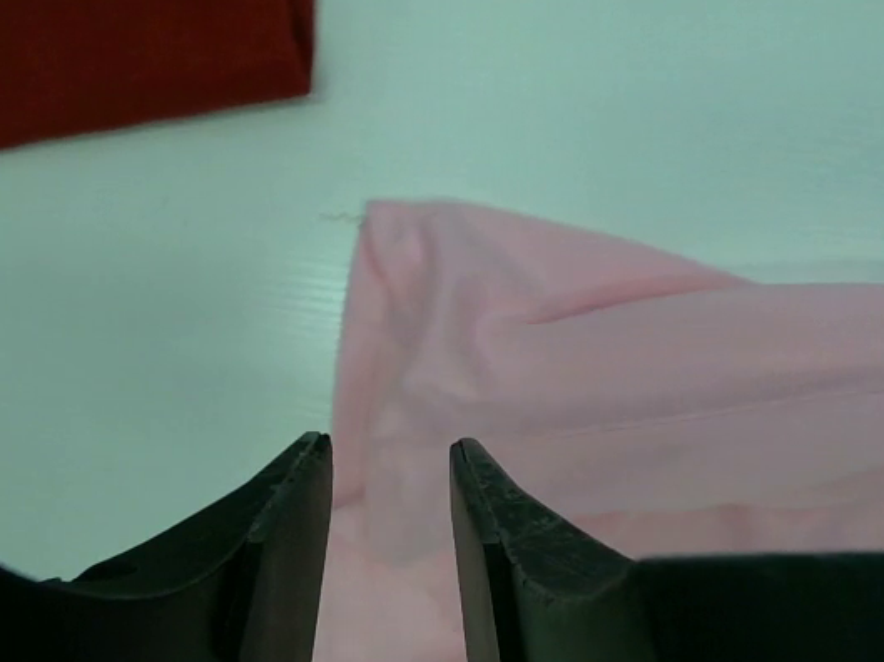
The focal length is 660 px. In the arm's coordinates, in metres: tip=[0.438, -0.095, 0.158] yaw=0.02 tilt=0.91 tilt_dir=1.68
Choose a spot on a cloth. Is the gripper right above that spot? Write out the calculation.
Cloth: at (689, 407)
Spot straight below the gripper: (444, 415)
Error right in the picture ≈ 0.101 m
Error up in the picture ≈ 0.003 m
Picture right, in the arm's axes = (cos(yaw), sin(yaw)) = (cos(0.02), sin(0.02)) = (1.000, 0.020)
Picture up, in the arm's axes = (-sin(yaw), cos(yaw)) = (-0.020, 1.000)
Move = error right × picture right + error up × picture up = 0.101 × (1.000, 0.020) + 0.003 × (-0.020, 1.000) = (0.101, 0.005) m
New position = tip + move = (0.438, -0.095) + (0.101, 0.005) = (0.539, -0.090) m
Length of the move = √(0.101² + 0.005²) = 0.101 m
Lined up (within 0.02 m)? 0.101 ≥ 0.02, so no
